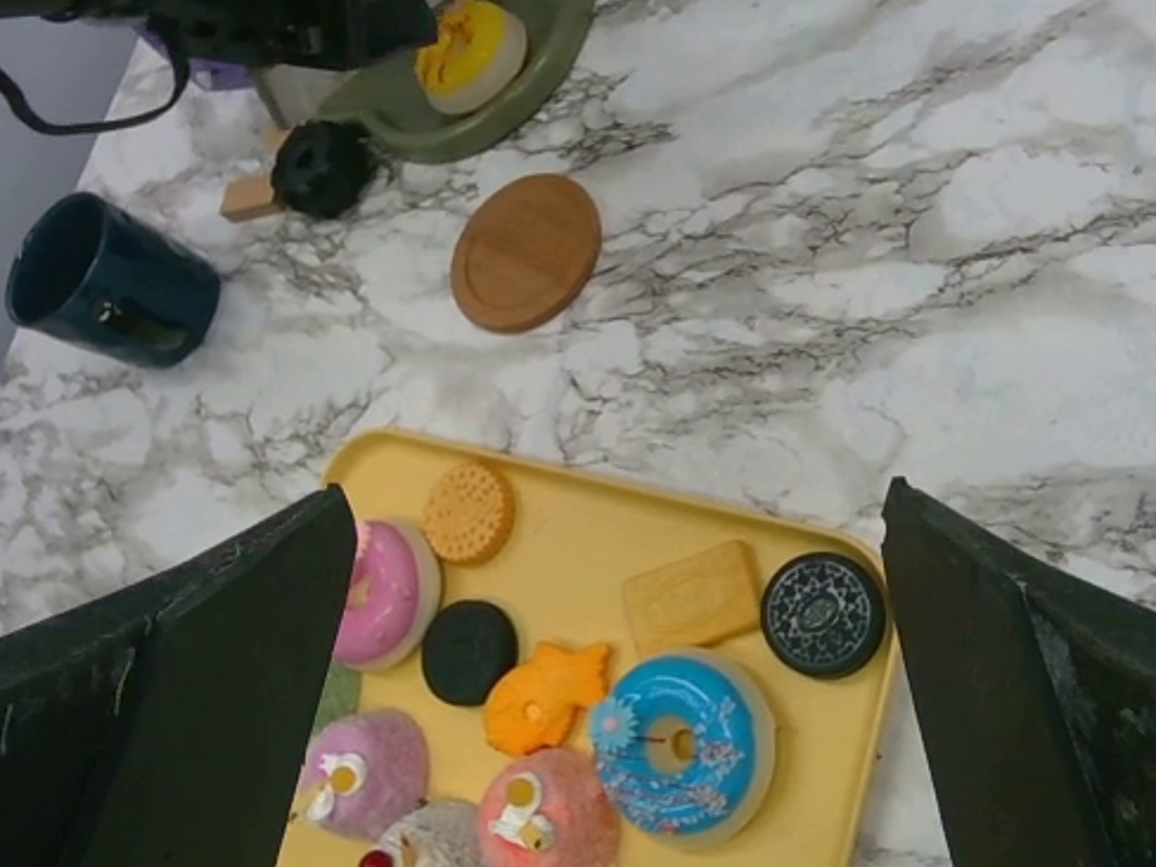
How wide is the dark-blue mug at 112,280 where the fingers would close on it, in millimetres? 80
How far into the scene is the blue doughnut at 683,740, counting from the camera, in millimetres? 340
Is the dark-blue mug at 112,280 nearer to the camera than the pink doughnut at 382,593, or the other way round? pink doughnut
